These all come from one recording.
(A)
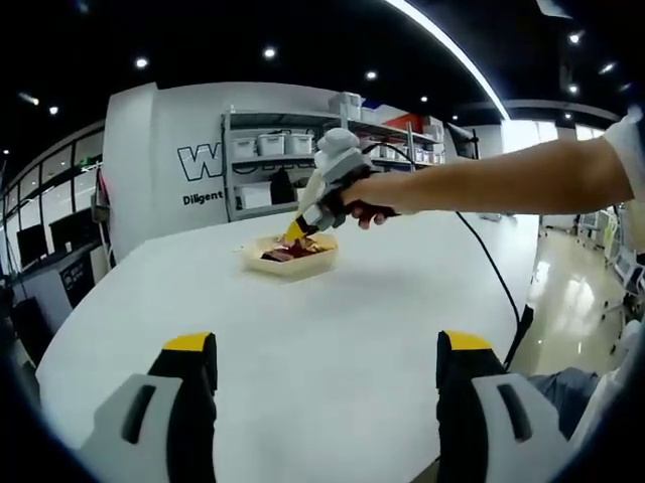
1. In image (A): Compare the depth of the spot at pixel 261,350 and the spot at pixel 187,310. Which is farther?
The spot at pixel 187,310.
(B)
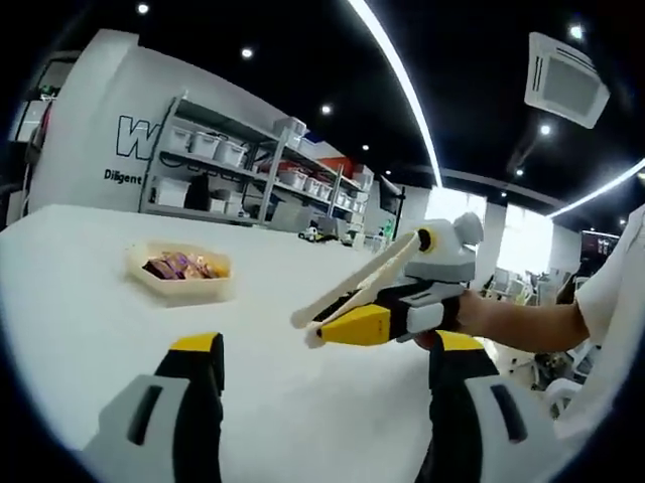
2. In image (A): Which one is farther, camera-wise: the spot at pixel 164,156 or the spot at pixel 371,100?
The spot at pixel 371,100.
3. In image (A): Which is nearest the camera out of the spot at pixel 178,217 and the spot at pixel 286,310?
The spot at pixel 286,310.
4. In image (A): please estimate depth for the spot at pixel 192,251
About 58.9 centimeters.
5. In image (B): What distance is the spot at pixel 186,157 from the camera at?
About 166.1 centimeters.
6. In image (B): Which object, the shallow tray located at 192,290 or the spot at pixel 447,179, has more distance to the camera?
The spot at pixel 447,179.
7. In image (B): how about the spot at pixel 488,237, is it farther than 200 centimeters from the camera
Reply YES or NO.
YES.
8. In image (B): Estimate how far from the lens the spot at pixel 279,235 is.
About 129.8 centimeters.
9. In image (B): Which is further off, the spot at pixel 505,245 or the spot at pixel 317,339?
The spot at pixel 505,245.
